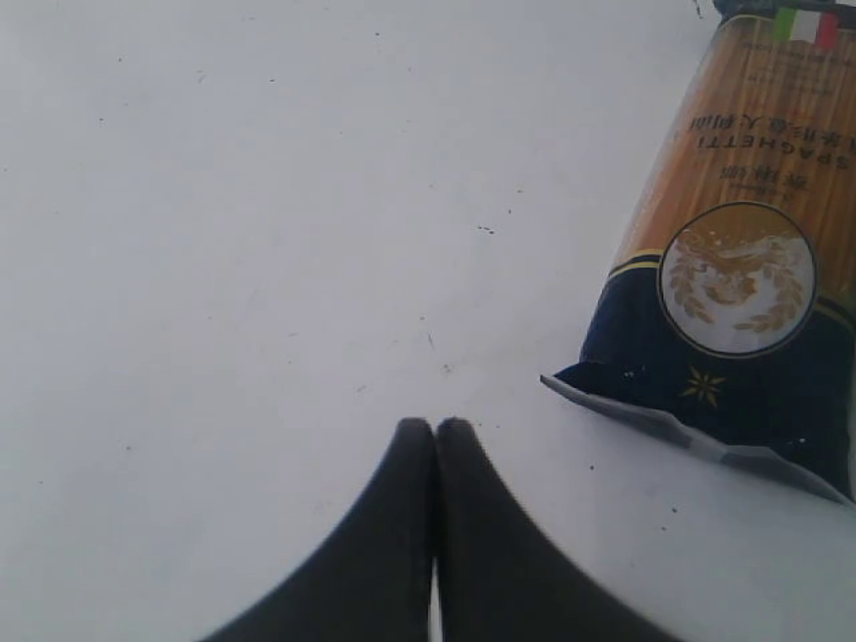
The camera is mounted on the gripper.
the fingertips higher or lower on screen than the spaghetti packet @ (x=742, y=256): Lower.
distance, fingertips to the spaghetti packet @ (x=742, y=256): 18.0 cm.
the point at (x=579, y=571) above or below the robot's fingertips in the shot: Below.
